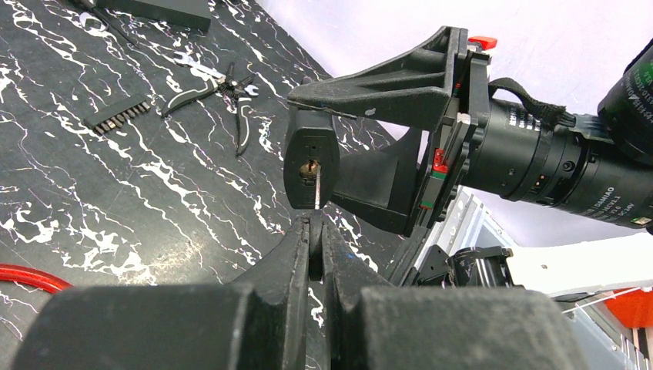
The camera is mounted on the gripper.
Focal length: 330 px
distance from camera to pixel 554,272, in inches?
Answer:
14.7
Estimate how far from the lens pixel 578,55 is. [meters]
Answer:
0.477
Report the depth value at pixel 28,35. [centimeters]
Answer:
40.7
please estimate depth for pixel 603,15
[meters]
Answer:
0.443
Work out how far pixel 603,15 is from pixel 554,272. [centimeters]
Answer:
35.4
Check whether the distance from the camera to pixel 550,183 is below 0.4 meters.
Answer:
yes
